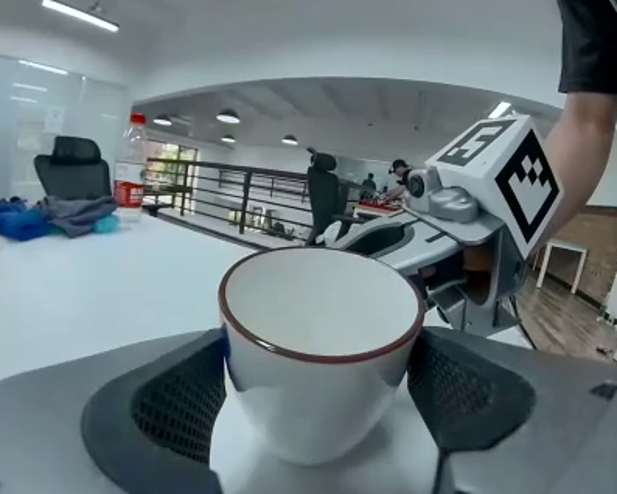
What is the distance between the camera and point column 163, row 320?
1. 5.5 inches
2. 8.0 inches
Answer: 2
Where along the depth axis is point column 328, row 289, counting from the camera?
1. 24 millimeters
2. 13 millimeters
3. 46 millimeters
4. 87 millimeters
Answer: 4
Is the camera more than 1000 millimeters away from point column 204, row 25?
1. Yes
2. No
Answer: 1
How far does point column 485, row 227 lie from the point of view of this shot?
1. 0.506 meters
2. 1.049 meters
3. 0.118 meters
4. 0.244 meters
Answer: 3
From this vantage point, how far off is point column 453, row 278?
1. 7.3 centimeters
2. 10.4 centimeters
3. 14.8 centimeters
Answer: 3
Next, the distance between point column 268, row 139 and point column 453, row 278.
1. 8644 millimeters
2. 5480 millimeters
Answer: 2
